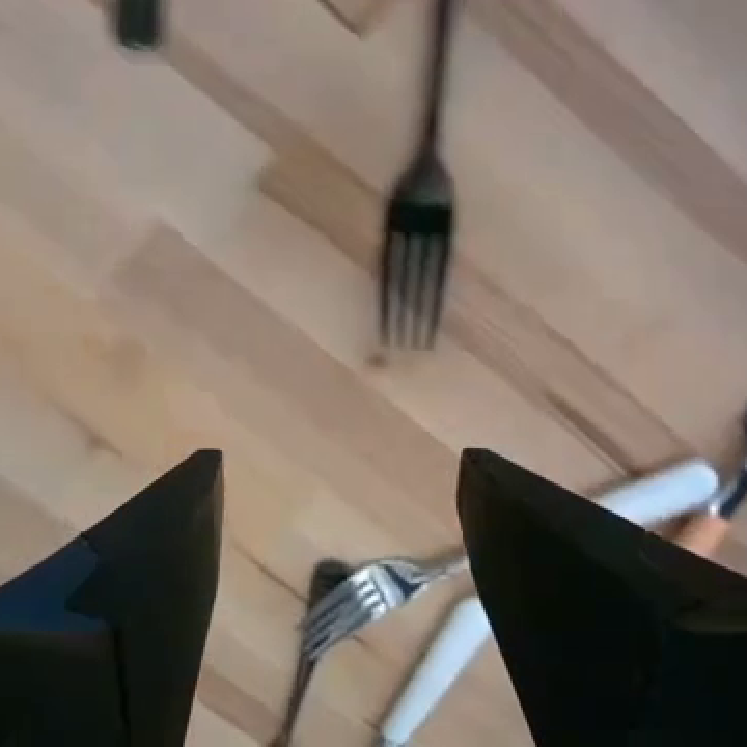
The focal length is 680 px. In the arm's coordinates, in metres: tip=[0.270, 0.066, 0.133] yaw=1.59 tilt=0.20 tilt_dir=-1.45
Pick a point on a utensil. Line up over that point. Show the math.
Utensil: at (418, 220)
Spot straight below the gripper: (402, 278)
Error right in the picture ≈ 0.003 m
Error up in the picture ≈ 0.020 m
Picture right, in the arm's axes = (cos(yaw), sin(yaw)) = (cos(1.59), sin(1.59)) = (-0.019, 1.000)
Picture up, in the arm's axes = (-sin(yaw), cos(yaw)) = (-1.000, -0.019)
Move = error right · picture right + error up · picture up = 0.003 · (-0.019, 1.000) + 0.020 · (-1.000, -0.019) = (-0.020, 0.003) m
Target = tip + move = (0.270, 0.066) + (-0.020, 0.003) = (0.250, 0.069) m
Distance to move = √((-0.020)² + 0.003²) = 0.02022 m
Lined up before the move (within 0.02 m)? 0.02022 ≥ 0.02, so no
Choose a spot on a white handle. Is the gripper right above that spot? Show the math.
White handle: at (673, 490)
Spot straight below the gripper: (402, 278)
Error right in the picture ≈ 0.103 m
Error up in the picture ≈ -0.075 m
Picture right, in the arm's axes = (cos(yaw), sin(yaw)) = (cos(1.59), sin(1.59)) = (-0.019, 1.000)
Picture up, in the arm's axes = (-sin(yaw), cos(yaw)) = (-1.000, -0.019)
Move = error right · picture right + error up · picture up = 0.103 · (-0.019, 1.000) + (-0.075) · (-1.000, -0.019) = (0.073, 0.104) m
Target = tip + move = (0.270, 0.066) + (0.073, 0.104) = (0.343, 0.170) m
Distance to move = √(0.073² + 0.104²) = 0.127 m
Lined up (within 0.02 m)? 0.127 ≥ 0.02, so no
